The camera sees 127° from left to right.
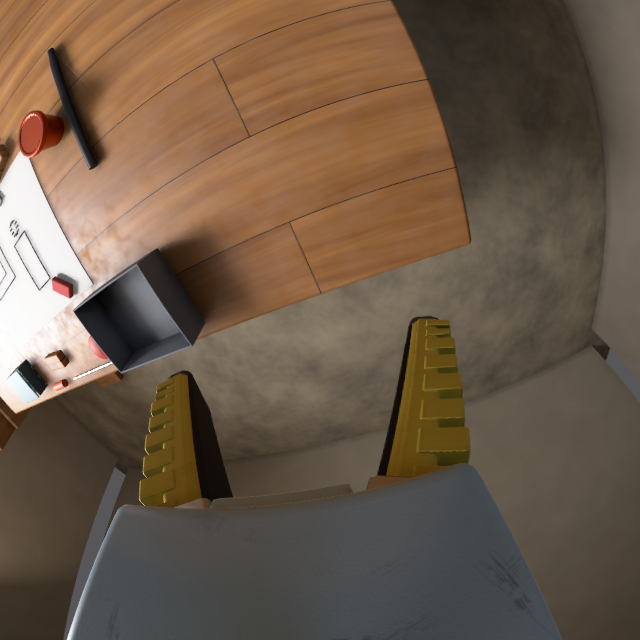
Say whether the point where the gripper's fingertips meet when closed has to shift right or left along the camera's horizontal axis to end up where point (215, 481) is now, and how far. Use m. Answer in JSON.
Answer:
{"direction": "left", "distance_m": 0.024}

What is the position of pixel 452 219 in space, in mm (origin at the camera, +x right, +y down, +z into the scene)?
(178, -135, 343)

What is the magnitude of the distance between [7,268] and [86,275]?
0.903ft

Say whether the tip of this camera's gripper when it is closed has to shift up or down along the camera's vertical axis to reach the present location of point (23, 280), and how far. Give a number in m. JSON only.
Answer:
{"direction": "up", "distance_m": 0.106}

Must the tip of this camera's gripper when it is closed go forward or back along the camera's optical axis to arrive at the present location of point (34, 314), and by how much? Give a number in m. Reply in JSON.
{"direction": "forward", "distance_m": 0.271}

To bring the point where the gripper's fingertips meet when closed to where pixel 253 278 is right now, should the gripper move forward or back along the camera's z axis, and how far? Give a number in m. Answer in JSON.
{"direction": "forward", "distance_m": 0.252}

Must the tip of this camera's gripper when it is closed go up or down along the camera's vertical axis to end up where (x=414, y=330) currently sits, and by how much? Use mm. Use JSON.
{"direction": "up", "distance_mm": 20}

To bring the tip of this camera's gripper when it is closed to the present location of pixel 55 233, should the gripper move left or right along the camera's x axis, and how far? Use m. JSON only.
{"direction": "left", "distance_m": 0.436}

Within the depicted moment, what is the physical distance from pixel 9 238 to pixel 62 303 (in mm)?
195

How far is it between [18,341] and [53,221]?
427mm

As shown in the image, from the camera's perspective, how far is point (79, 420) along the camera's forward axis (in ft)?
6.249

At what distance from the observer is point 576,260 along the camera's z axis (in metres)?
1.128

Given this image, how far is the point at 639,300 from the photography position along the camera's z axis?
86.7cm

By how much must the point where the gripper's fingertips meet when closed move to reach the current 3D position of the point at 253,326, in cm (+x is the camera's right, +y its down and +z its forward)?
(-30.6, 0.6, 120.3)

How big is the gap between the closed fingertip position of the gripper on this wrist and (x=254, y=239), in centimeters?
26.8

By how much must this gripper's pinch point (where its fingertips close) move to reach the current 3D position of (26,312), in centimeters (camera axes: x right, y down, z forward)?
(-64.9, -4.2, 26.8)

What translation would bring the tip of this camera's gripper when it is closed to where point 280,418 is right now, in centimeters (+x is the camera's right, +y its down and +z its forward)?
(-23.9, 59.3, 158.7)

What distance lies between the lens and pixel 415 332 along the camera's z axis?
4.60 inches

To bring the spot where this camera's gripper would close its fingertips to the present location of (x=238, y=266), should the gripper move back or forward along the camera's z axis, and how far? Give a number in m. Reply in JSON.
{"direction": "forward", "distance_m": 0.242}

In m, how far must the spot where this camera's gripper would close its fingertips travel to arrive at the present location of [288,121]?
0.292
